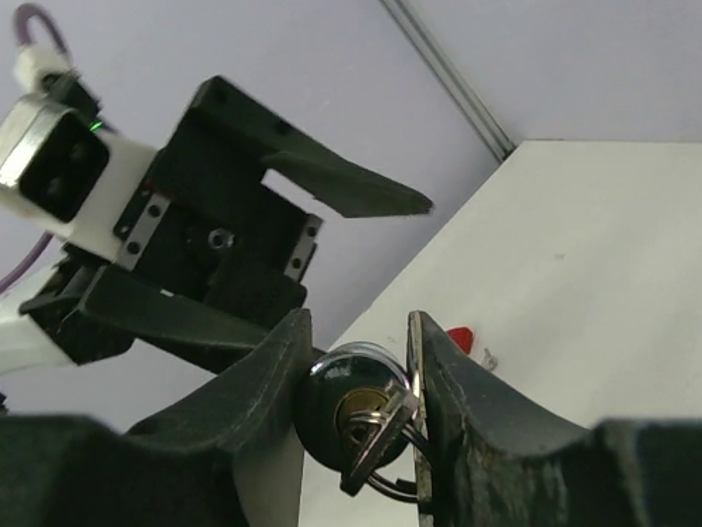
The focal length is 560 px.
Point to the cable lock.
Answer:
(355, 403)

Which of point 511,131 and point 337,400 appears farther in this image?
point 511,131

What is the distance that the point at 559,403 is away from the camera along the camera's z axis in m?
0.525

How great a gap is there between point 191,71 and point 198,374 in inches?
18.73

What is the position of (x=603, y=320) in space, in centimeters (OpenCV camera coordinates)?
(25.8, 5.9, 56.0)

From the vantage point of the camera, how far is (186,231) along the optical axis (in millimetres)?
269

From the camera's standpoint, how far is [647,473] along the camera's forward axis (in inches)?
1.26

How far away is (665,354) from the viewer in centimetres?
48.4

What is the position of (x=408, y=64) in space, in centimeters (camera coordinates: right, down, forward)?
(9.6, -33.3, 92.0)

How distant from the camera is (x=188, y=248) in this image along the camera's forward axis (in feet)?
0.890

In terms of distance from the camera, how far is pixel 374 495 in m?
0.608

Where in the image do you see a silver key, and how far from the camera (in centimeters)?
(385, 435), 10.0 centimeters

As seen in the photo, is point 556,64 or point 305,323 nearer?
point 305,323

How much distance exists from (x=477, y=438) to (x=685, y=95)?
0.690 m

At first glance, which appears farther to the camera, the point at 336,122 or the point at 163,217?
the point at 336,122

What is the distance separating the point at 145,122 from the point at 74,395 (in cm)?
42.9

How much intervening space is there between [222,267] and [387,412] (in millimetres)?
183

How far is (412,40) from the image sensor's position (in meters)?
0.905

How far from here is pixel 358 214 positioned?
0.918ft
